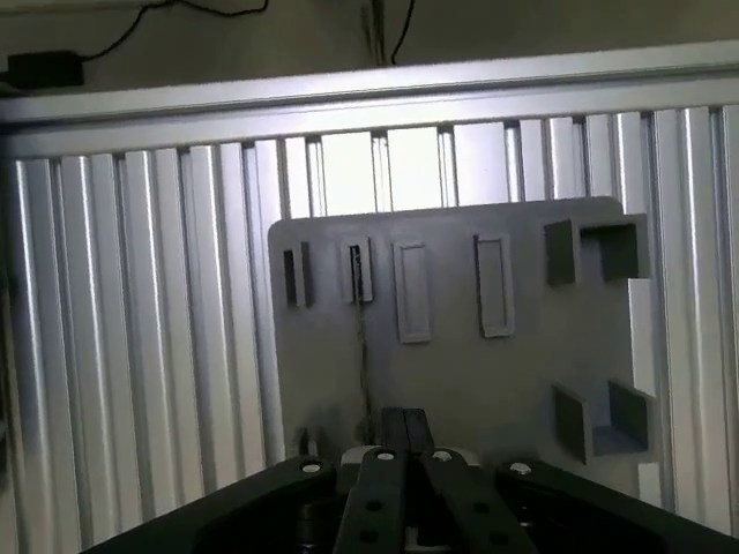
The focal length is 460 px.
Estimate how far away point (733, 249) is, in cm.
26.9
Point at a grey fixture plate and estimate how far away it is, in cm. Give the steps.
Location: (497, 305)
Endpoints: (278, 359), (629, 345)
Size in pixels = sqrt((629 - 278)**2 + (359 - 345)**2) = 351 px
Real size ~ 20.7 cm
Depth = focal length * real size / size in pixels = 460 * 20.7 / 351 = 27.1 cm
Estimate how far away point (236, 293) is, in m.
0.28
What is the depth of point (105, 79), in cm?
115.3
